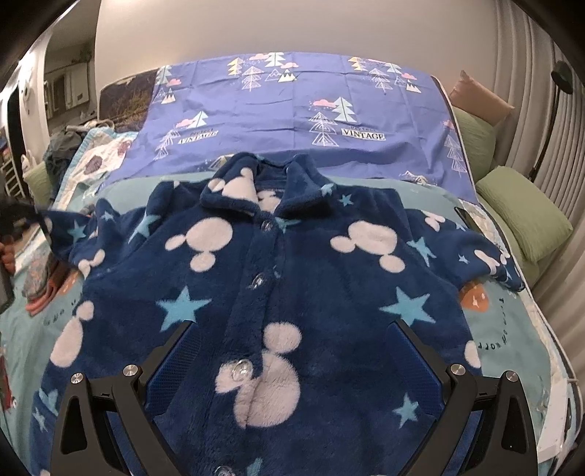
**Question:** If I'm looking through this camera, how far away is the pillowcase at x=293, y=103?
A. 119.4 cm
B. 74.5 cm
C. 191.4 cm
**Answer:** B

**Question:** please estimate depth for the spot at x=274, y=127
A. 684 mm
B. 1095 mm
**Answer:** A

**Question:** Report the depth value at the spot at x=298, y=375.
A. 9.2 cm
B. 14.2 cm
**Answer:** B

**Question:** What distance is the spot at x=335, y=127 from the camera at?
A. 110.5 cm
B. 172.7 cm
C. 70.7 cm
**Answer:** C

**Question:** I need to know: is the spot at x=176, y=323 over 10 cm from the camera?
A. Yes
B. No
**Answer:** A

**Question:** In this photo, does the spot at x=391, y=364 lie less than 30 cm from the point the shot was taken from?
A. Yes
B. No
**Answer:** A

